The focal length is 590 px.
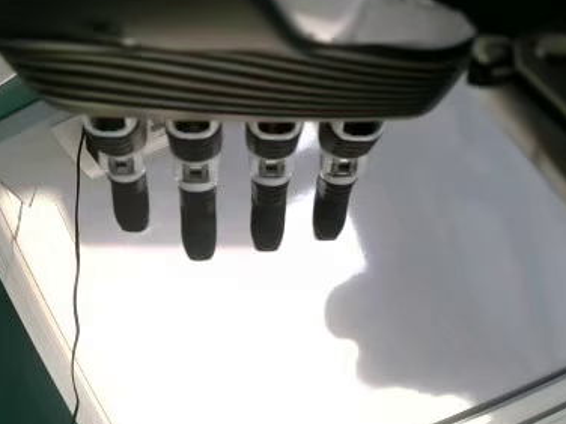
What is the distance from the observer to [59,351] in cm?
63.4

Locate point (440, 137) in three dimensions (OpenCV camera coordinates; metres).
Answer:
(0.166, -0.079, 0.607)

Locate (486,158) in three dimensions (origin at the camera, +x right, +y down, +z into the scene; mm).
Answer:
(220, -59, 614)

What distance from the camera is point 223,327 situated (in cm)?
63.5

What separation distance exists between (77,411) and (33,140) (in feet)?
1.072

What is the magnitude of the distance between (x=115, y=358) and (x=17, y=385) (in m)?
0.135

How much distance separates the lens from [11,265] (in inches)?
24.08

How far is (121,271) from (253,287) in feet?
0.476

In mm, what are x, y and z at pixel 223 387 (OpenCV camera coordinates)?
(-67, 200, 649)

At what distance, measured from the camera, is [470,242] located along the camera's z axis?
631 millimetres

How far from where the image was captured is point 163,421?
2.148ft

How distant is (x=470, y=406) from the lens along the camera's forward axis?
671mm

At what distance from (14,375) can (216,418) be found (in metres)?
0.249

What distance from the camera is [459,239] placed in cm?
62.9

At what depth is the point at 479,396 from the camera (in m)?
0.669

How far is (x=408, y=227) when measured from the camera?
2.047 feet

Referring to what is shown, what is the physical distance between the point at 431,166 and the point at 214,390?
1.140ft

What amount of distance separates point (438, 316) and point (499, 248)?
0.102 m
